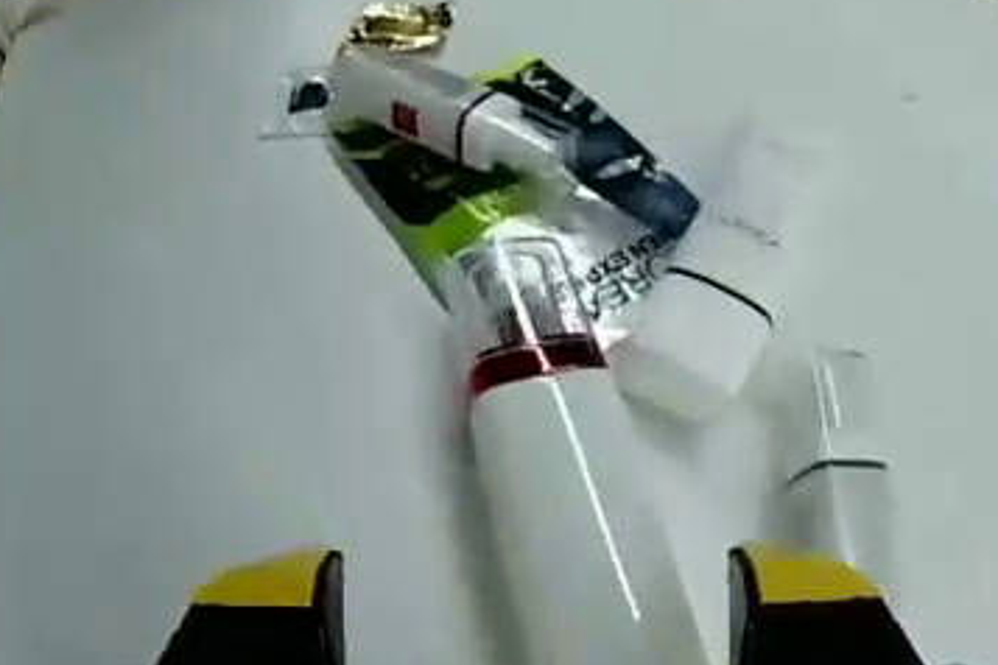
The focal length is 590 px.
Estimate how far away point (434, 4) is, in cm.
35.2
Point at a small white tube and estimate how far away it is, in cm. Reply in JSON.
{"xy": [700, 336], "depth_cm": 17.1}
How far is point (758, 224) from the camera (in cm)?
20.7
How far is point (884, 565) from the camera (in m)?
0.129
